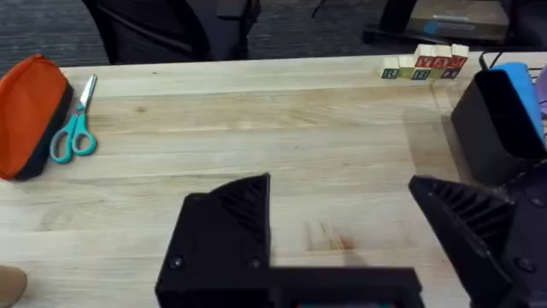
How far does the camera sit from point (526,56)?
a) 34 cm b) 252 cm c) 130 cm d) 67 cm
d)
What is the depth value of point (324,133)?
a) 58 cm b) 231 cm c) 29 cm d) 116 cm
a)
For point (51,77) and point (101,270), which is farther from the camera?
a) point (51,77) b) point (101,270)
a)
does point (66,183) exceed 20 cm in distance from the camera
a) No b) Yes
b)
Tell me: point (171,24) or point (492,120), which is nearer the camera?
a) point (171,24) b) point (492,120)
b)
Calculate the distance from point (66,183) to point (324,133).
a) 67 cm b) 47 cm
b)
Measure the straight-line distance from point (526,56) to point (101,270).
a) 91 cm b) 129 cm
a)
